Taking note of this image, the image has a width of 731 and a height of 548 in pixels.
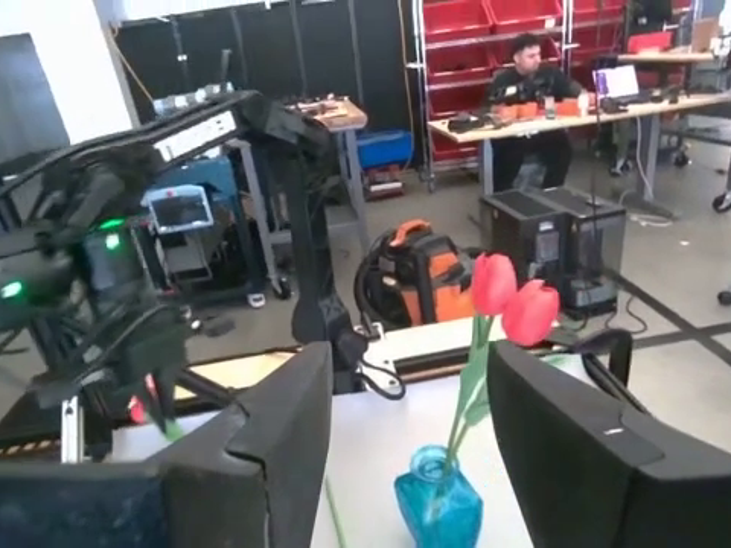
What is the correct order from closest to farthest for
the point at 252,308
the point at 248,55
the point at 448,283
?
the point at 448,283
the point at 252,308
the point at 248,55

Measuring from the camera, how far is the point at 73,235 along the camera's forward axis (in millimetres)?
401

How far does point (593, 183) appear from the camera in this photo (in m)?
3.872

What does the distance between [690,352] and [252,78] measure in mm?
3744

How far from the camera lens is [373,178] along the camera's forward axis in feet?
15.188

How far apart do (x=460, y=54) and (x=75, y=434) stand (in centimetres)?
416.8

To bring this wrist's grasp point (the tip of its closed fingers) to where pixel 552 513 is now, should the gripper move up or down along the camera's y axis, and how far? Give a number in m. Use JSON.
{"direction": "down", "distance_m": 0.018}

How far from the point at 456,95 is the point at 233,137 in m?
4.054

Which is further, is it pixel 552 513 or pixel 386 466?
pixel 386 466

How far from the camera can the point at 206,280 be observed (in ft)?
9.700

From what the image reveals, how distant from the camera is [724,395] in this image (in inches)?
70.93

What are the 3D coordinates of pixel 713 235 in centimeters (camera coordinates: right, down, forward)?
(215.1, -24.1, 302.6)

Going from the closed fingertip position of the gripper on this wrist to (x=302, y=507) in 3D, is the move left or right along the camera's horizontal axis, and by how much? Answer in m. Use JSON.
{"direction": "left", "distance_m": 0.021}

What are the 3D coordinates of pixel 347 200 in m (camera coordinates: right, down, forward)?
(-0.116, -0.487, 3.258)

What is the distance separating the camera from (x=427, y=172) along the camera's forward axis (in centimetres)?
457.3

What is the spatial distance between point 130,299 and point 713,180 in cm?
453.0

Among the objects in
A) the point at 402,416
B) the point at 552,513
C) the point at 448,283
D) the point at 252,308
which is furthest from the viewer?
the point at 252,308

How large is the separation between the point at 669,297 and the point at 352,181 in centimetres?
182.2

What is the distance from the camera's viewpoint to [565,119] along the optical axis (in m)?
3.069

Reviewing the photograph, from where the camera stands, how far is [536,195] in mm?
2532

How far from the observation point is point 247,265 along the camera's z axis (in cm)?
292.8

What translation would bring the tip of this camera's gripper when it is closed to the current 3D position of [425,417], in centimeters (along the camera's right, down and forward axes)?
(7.2, 17.9, 57.0)

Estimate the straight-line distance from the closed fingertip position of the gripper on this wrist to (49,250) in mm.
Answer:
395

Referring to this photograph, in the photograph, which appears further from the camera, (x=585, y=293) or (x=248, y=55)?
(x=248, y=55)

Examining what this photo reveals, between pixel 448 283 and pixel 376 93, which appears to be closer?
pixel 448 283

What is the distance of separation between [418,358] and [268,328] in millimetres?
1914

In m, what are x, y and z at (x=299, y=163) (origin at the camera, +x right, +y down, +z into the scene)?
(-0.079, -0.131, 0.586)
